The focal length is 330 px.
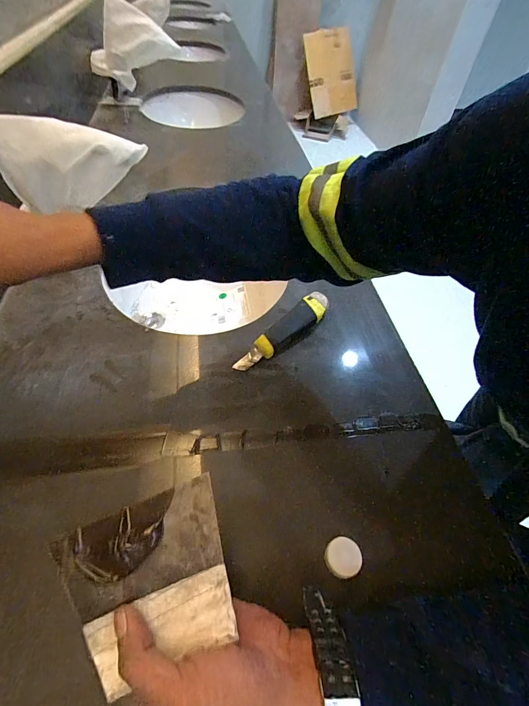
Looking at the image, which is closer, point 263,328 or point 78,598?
point 78,598

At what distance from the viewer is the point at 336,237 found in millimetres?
309

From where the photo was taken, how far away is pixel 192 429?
38.3 cm

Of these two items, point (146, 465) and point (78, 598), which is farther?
point (146, 465)

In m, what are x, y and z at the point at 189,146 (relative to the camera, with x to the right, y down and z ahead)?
(-0.224, -0.619, 1.003)

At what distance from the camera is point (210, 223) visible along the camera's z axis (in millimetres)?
323

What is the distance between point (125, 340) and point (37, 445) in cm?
16.0

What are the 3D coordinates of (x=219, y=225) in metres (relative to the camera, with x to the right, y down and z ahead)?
(-0.044, -0.124, 0.327)

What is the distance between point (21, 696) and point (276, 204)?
450 millimetres

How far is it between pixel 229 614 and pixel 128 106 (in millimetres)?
1368

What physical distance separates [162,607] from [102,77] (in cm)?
130.5

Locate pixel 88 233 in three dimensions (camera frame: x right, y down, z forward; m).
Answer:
(-0.141, -0.095, 0.268)

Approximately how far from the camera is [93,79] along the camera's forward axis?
1.02m

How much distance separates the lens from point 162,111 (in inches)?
47.42

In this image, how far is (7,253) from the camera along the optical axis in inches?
9.65

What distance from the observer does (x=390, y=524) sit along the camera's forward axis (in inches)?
13.00

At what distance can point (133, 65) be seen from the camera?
1010 millimetres

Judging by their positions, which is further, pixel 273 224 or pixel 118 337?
pixel 118 337

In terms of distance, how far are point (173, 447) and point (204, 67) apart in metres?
1.84

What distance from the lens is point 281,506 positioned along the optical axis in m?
0.34

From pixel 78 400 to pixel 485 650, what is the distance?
44.1 cm

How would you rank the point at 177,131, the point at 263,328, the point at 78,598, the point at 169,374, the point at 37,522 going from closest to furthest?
the point at 78,598 < the point at 37,522 < the point at 169,374 < the point at 263,328 < the point at 177,131

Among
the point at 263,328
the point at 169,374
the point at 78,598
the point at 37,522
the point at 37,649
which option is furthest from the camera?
the point at 263,328
